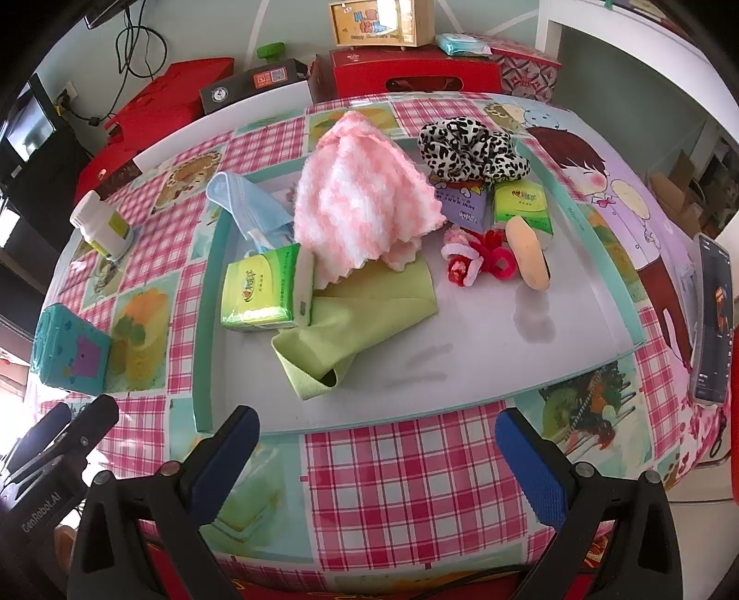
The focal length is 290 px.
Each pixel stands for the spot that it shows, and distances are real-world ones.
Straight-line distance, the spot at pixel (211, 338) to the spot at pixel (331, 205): 122mm.
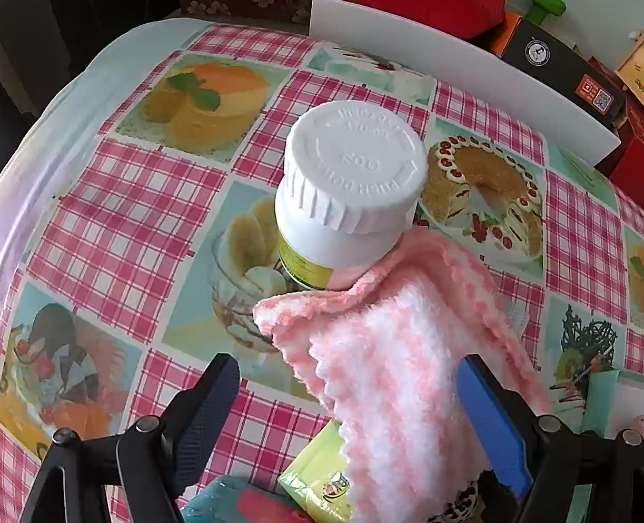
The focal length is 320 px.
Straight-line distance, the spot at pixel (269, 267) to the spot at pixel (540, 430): 162mm.
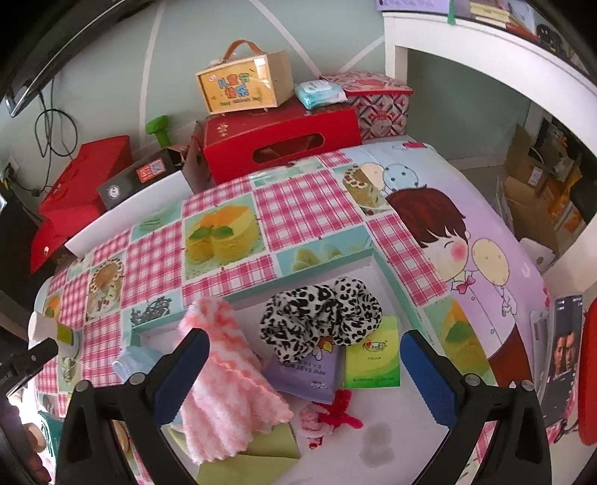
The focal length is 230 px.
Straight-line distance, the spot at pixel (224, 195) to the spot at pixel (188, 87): 431mm.
